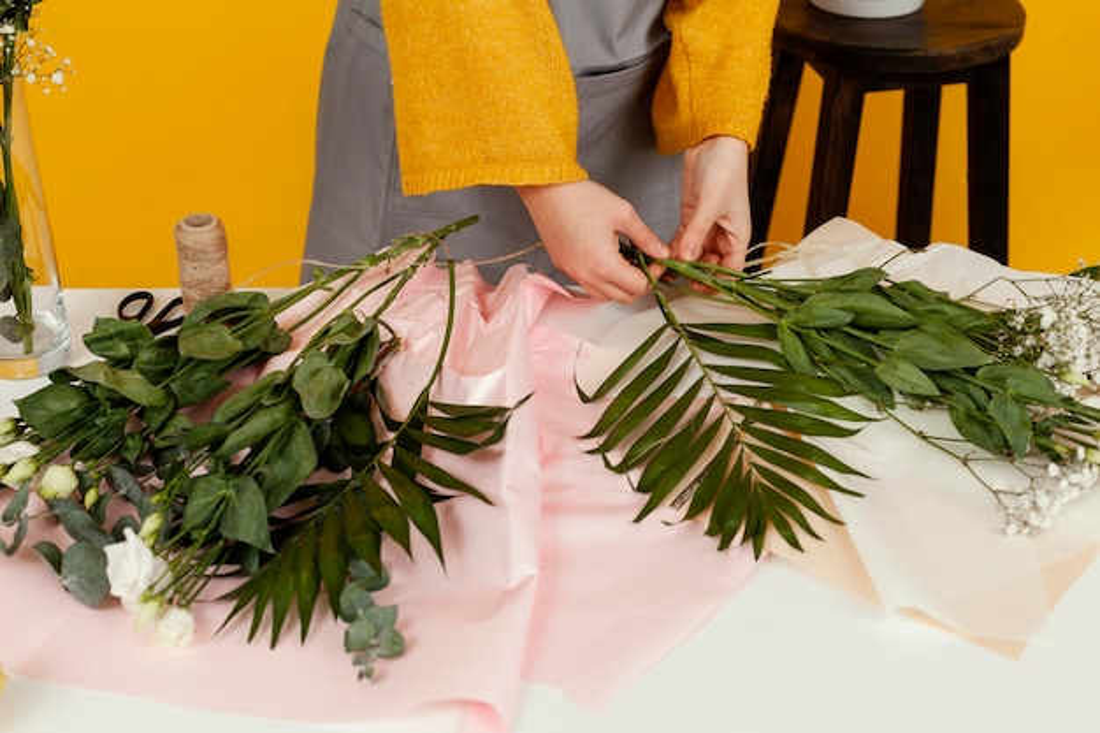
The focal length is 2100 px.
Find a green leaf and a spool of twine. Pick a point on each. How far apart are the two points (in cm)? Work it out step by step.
Green leaf: pixel (782, 380), depth ≈ 198.0 cm
Spool of twine: pixel (201, 259), depth ≈ 215.5 cm
Offset in the image plane ≈ 59.1 cm
Depth offset = 215.5 − 198.0 = 17.5 cm
Straight-line distance = √(offset in the image plane² + depth offset²) = √(59.1² + 17.5²) = 61.6 cm
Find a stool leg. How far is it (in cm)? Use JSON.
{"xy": [988, 159], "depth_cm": 327.1}
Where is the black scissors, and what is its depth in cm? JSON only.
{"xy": [144, 306], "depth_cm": 226.0}
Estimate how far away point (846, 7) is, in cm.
314.4
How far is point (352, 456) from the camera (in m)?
1.895
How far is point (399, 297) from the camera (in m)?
2.113
